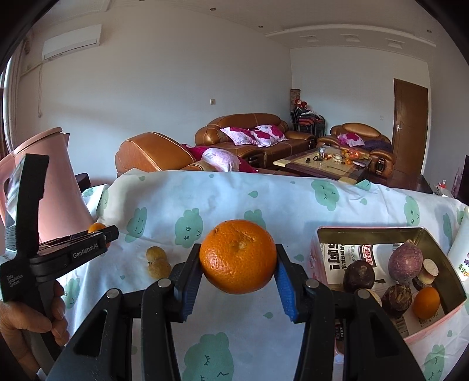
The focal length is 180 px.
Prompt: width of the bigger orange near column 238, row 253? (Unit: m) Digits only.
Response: 0.042

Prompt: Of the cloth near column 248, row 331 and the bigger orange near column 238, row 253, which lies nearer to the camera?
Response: bigger orange

